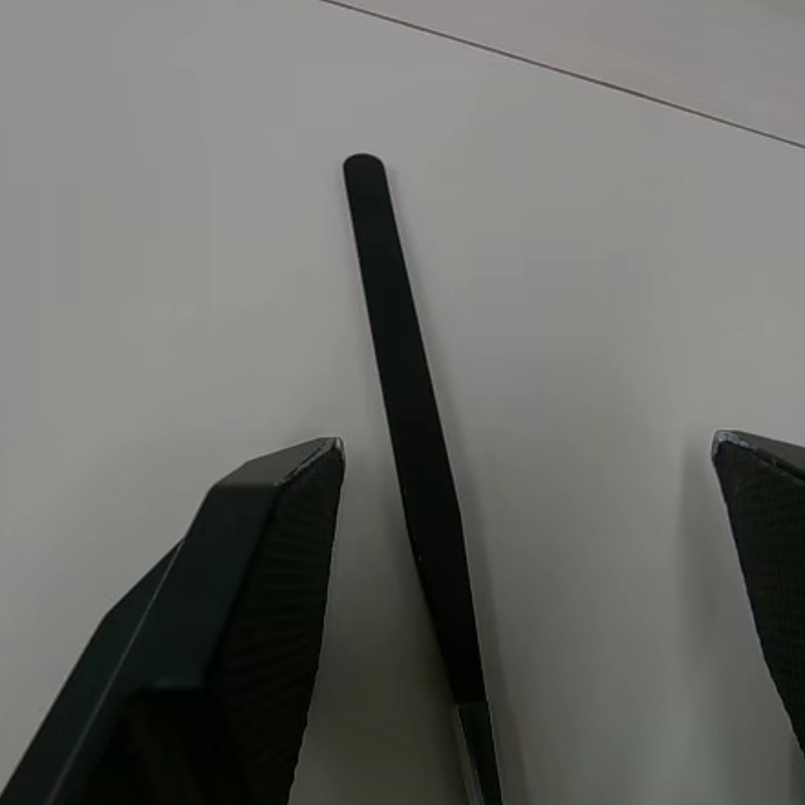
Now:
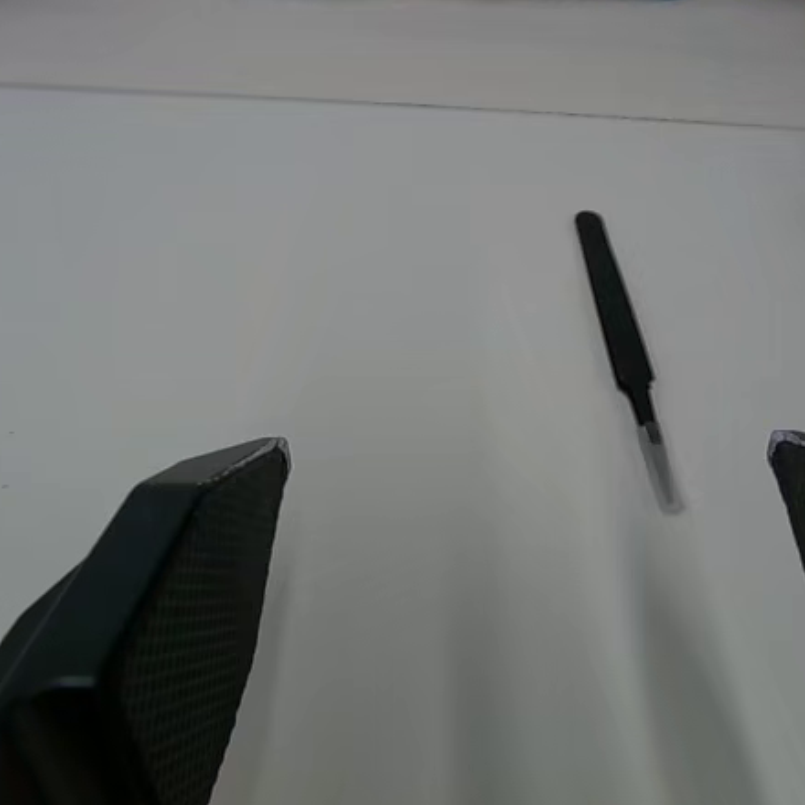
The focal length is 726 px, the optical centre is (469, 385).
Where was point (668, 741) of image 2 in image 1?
out of view
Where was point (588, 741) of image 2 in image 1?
out of view
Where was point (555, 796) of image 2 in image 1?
out of view
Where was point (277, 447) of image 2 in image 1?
on the gripper
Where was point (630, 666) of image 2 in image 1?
out of view
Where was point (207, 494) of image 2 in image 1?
on the gripper
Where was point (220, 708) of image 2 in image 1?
on the gripper
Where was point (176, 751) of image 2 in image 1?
on the gripper
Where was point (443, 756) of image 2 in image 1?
out of view
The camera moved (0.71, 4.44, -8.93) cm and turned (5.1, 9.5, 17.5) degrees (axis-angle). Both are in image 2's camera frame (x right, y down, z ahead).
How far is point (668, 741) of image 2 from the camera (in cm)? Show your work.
In image 1: out of view, so can't triangulate
Depth ≈ 11.4 cm
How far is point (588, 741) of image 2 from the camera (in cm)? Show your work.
In image 1: out of view, so can't triangulate
Depth ≈ 11.4 cm
